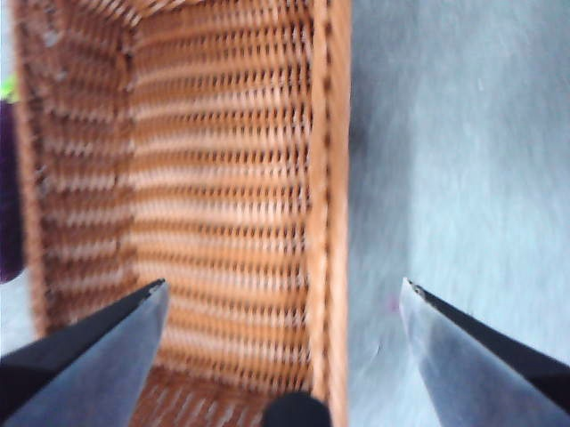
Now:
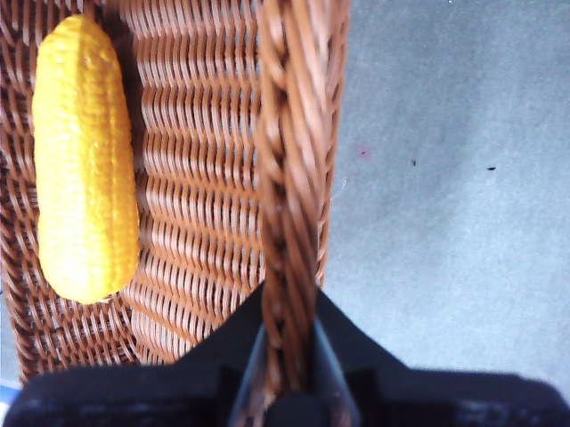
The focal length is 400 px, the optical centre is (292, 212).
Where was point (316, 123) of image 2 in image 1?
moved
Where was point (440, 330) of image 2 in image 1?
out of view
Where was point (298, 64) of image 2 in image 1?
moved
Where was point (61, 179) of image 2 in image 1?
out of view
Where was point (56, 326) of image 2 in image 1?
out of view
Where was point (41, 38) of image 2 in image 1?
out of view
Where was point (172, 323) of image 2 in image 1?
out of view
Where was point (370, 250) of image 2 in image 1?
out of view
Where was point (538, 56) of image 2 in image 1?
out of view
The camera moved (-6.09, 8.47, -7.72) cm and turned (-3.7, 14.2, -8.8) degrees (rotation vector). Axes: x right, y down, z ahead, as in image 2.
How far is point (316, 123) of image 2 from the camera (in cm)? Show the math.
Same point in image 1: it moved, so can't triangulate
Depth ≈ 9.2 cm
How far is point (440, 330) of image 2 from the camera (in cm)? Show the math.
Same point in image 1: out of view, so can't triangulate
Depth ≈ 30.7 cm
